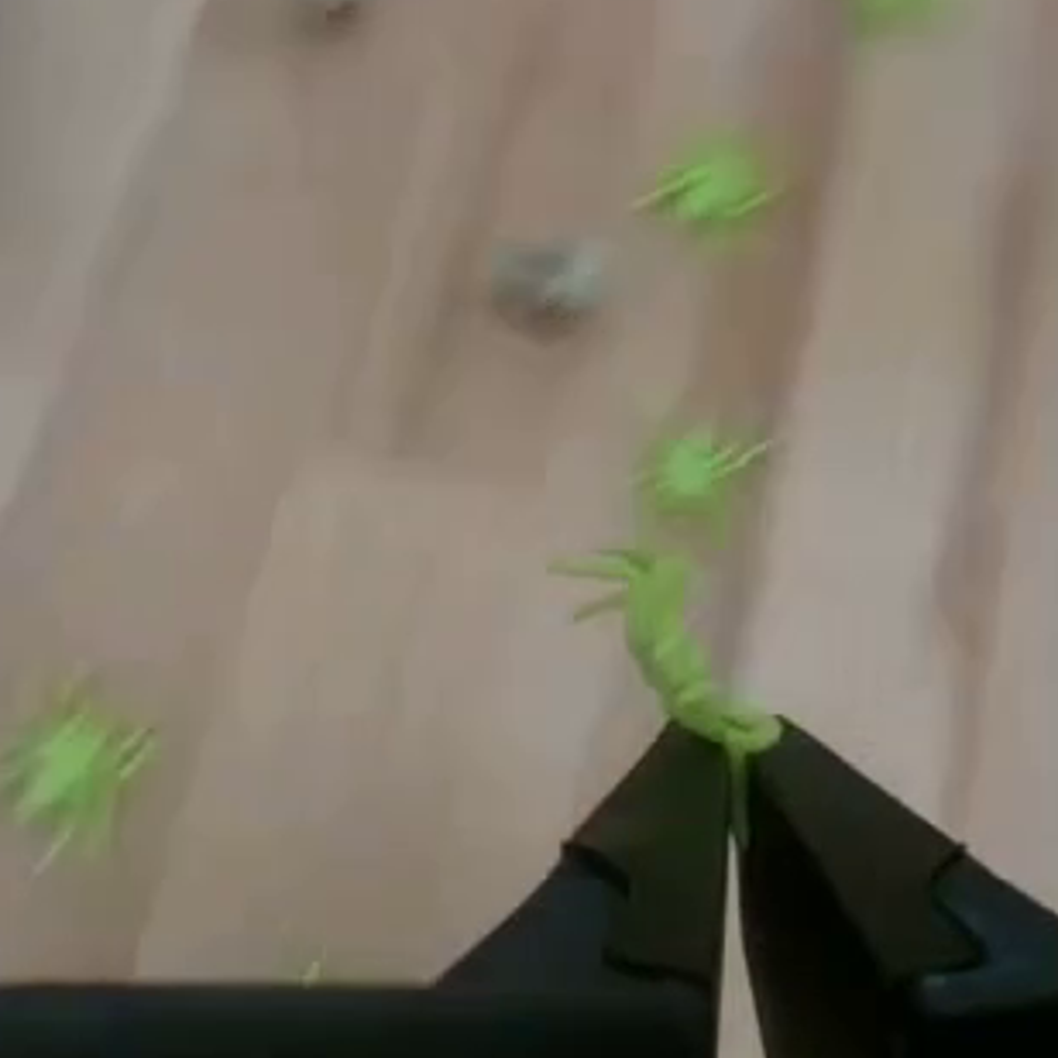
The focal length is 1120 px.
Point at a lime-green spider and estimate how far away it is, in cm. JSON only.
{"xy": [77, 753], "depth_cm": 19.3}
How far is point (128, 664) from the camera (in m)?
0.20
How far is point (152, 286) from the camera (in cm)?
21.9
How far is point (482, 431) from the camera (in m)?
0.22
